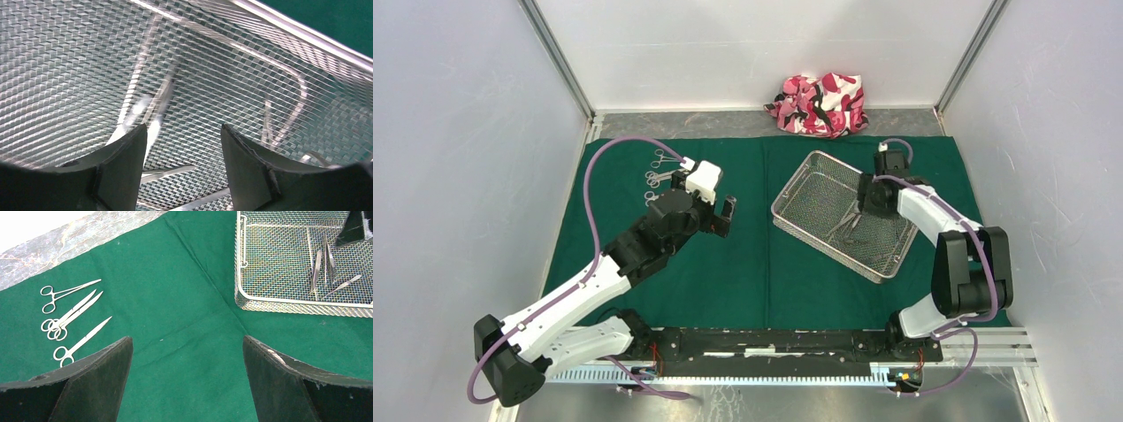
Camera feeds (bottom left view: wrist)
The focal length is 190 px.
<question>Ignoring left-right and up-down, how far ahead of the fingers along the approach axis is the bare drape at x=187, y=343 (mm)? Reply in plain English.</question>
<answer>The approach depth from the fingertips to the bare drape at x=187, y=343 is about 114 millimetres.</answer>
